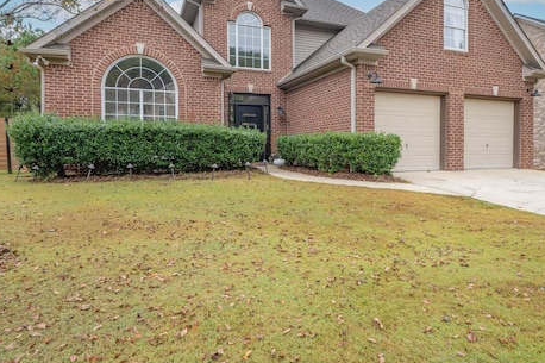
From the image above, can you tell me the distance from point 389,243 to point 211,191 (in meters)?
4.58

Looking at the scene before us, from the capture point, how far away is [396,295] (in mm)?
3211

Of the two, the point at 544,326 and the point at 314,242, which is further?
the point at 314,242

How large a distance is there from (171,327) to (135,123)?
325 inches

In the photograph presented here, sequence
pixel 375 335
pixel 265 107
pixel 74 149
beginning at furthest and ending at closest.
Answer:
pixel 265 107 > pixel 74 149 > pixel 375 335

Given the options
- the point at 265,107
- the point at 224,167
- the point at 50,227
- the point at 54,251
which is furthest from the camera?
the point at 265,107

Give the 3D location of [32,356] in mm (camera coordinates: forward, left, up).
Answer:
(2439, 1457, -1059)

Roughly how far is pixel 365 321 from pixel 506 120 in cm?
1357

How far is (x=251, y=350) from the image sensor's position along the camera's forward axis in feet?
8.10

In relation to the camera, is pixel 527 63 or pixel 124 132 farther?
pixel 527 63

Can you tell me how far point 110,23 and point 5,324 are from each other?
34.9ft

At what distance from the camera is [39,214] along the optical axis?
6202mm

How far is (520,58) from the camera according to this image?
13.0 m

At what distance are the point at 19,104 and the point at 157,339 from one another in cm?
2620

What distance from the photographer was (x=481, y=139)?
42.6 ft

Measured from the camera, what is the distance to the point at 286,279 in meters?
3.57

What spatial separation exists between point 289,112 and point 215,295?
516 inches

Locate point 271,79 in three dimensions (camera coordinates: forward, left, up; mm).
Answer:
(15746, 5, 4365)

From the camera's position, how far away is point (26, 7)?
13.5ft

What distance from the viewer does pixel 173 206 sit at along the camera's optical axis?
6792mm

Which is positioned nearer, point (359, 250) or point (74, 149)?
point (359, 250)

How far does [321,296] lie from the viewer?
10.5ft

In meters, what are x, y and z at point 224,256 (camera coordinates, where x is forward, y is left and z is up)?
(4.22, 0.52, -0.81)
